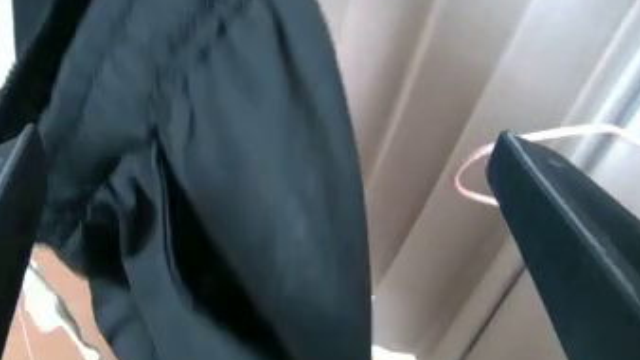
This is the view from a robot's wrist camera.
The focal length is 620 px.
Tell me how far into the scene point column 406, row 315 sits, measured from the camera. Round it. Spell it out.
one hundred thirty-eight centimetres
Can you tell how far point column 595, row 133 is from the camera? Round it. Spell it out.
ninety centimetres
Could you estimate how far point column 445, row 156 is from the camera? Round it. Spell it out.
one hundred fifteen centimetres
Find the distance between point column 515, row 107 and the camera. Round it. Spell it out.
ninety-nine centimetres
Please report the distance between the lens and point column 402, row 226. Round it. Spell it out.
one hundred thirty-two centimetres
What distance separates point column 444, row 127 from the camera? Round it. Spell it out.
one hundred thirteen centimetres
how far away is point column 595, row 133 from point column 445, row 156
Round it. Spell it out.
thirty centimetres
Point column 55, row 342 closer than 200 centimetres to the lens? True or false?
true
